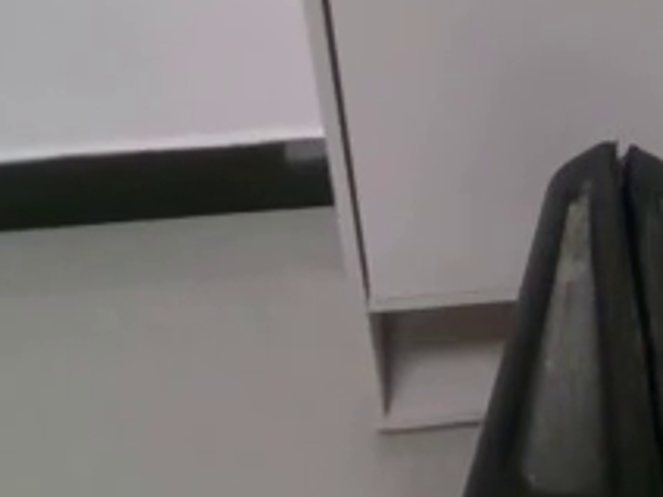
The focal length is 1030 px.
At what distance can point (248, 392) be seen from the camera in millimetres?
922

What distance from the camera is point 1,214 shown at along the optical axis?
108.5cm

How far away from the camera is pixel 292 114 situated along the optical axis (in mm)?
1015

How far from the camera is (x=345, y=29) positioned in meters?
0.578

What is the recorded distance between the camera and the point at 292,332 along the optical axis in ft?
3.153

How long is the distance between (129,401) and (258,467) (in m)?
0.138

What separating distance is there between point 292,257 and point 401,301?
0.304 meters

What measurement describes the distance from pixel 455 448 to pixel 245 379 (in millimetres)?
201

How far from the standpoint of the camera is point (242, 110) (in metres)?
1.014

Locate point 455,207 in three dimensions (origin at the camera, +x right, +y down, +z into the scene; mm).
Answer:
(83, -27, 677)

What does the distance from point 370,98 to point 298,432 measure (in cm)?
37.0

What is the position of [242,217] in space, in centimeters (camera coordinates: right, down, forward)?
(-8.5, -3.2, 106.5)

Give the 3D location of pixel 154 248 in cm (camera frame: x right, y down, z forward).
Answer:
(-16.6, -0.1, 105.2)

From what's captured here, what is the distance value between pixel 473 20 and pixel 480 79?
41mm

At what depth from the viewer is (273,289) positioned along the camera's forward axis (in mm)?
999

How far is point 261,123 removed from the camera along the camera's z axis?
40.23 inches

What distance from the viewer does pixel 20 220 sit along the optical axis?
109.3 centimetres
